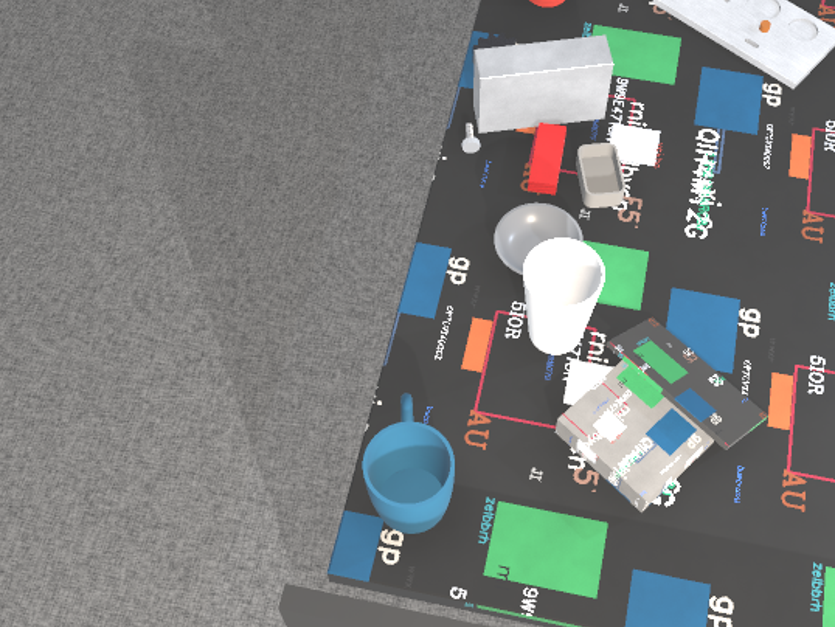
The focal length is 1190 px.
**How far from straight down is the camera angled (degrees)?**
29

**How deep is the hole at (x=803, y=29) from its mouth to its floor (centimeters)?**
0.4

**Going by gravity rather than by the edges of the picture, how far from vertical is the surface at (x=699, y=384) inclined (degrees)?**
60

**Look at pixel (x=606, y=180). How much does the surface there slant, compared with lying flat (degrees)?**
0

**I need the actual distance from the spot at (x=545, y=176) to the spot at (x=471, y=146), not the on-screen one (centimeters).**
8.8

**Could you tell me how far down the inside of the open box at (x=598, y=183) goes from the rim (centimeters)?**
2.0

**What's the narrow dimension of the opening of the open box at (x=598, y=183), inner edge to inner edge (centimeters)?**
3.7

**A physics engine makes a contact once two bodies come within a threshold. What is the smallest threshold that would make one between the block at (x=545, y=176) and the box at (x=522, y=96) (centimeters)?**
0.8

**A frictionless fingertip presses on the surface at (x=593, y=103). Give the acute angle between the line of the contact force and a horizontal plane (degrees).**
0

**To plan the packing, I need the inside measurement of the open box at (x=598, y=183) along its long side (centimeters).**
6.0

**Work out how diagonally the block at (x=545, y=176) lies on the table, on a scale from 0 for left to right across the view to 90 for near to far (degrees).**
79

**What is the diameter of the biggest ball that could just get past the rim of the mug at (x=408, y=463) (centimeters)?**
7.1

